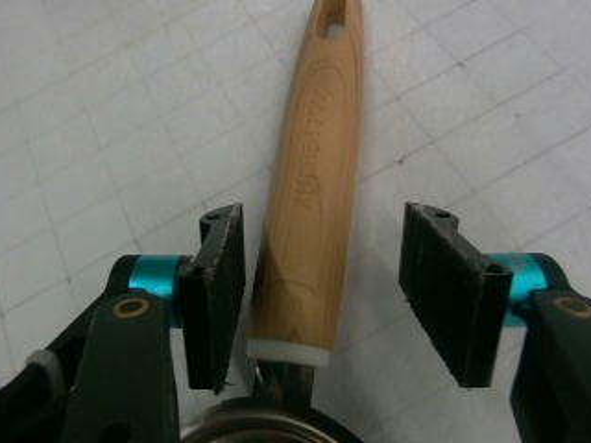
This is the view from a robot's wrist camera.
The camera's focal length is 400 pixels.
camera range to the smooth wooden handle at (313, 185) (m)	0.104
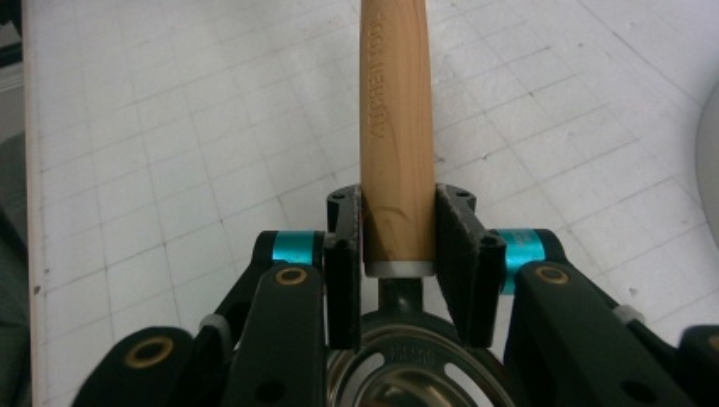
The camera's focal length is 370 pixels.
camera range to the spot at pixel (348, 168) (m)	0.153
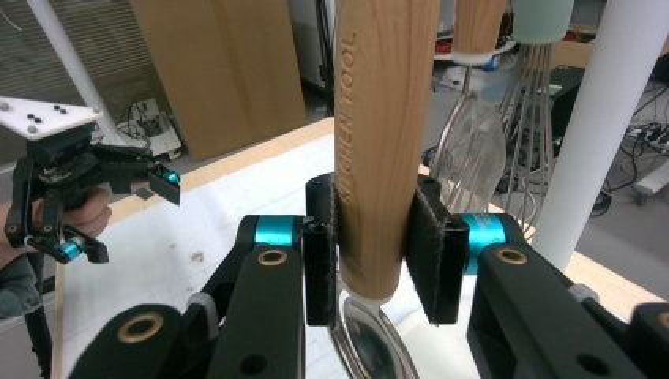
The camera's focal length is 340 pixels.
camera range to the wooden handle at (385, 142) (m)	0.081
